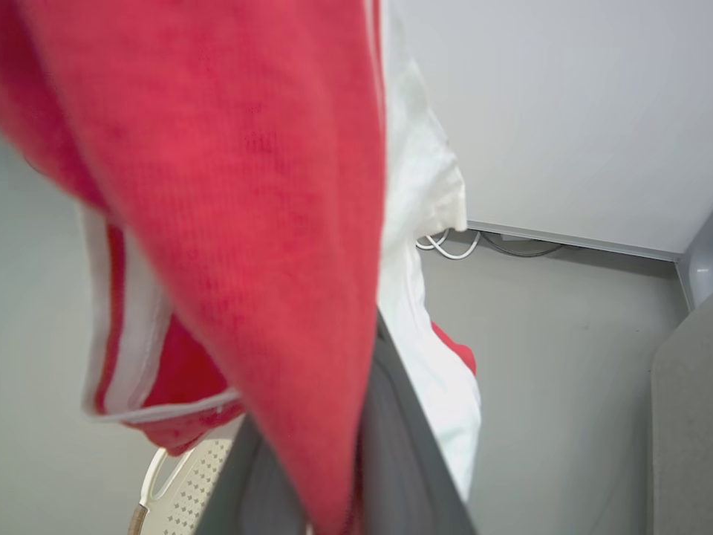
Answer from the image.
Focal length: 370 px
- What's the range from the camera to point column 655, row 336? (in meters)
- 0.585 m or so.
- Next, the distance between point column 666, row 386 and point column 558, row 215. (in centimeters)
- About 32.2 cm.
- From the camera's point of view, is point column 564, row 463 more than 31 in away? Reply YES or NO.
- NO.
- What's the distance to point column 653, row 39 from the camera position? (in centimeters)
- Estimated at 41.6 cm.
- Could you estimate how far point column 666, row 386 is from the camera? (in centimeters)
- Its depth is about 38.7 cm.
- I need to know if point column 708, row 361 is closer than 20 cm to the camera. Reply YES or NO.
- NO.
